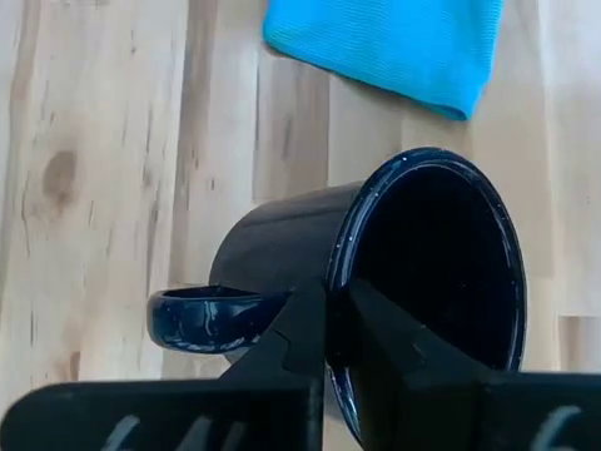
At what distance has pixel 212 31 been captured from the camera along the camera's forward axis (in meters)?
0.251

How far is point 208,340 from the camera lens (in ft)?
0.330

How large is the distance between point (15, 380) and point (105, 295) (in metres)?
0.064

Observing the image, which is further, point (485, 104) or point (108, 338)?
point (485, 104)

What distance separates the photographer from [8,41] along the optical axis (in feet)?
0.794

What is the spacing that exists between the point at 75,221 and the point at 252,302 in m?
0.172

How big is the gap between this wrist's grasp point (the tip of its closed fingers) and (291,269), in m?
0.016

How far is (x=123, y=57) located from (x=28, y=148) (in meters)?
0.078

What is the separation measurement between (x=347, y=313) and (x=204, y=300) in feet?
0.121

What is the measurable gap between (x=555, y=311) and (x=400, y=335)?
0.217 metres

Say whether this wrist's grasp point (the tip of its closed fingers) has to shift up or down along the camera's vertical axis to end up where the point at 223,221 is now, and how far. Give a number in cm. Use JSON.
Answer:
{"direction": "up", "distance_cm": 2.1}

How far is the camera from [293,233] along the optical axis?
0.127 metres

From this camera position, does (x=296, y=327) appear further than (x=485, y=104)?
No

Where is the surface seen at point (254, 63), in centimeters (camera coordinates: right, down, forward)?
(-2.8, -10.0, 24.9)

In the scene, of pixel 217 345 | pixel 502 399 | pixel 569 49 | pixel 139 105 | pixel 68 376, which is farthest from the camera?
pixel 569 49

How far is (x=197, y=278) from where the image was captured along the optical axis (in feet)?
0.748

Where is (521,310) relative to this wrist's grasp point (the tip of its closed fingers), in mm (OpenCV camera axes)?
(65, 10, 28)

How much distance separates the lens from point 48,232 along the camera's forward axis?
0.744 feet

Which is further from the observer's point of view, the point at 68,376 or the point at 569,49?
the point at 569,49

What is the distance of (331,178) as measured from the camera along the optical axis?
0.242 m

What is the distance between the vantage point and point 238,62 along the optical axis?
24.9 cm

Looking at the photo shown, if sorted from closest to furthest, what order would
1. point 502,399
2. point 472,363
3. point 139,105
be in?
point 502,399 → point 472,363 → point 139,105

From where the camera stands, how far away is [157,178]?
23.5 centimetres

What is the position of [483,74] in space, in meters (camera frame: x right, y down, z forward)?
(0.111, -0.091, 0.245)

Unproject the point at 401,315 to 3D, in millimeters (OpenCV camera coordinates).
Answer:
(20, 18, 82)

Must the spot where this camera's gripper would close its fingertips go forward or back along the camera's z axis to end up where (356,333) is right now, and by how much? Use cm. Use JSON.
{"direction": "back", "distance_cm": 2.7}

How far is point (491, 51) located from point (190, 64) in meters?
0.183
